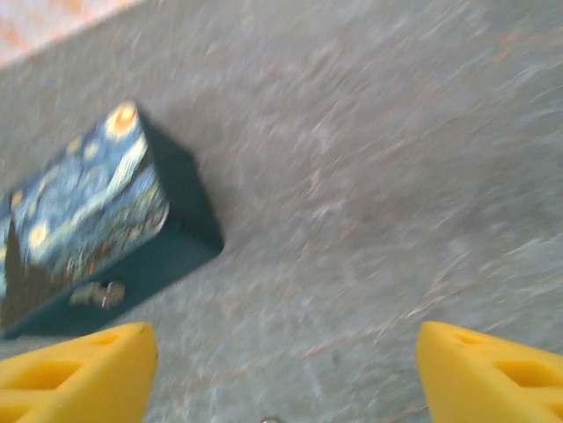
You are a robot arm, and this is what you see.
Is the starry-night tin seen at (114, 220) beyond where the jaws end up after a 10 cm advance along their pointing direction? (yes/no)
yes
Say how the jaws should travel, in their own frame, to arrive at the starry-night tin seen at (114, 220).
left by 0.117 m, down by 0.038 m, forward by 0.139 m
